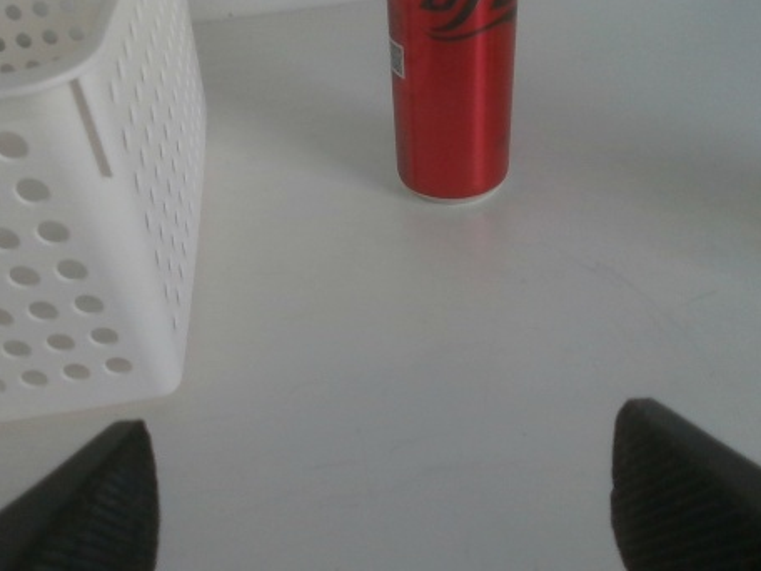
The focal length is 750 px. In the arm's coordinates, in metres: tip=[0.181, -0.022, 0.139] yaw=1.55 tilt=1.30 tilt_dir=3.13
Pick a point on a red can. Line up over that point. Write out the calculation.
Red can: pixel (451, 4)
Spot straight below the gripper: below the picture
Gap right in the picture: about 0.032 m
Gap up in the picture: about 0.219 m
Picture right, in the arm's axes = (cos(yaw), sin(yaw)) = (cos(1.55), sin(1.55)) = (0.021, 1.000)
Picture up, in the arm's axes = (-sin(yaw), cos(yaw)) = (-1.000, 0.021)
Move = gap right * picture right + gap up * picture up = 0.032 * (0.021, 1.000) + 0.219 * (-1.000, 0.021) = (-0.218, 0.037) m
Goal = tip + move = (0.181, -0.022) + (-0.218, 0.037) = (-0.037, 0.015) m
Distance to move = sqrt((-0.218)^2 + 0.037^2) = 0.221 m
Lined up already (within 0.02 m)? 0.221 >= 0.02, so no
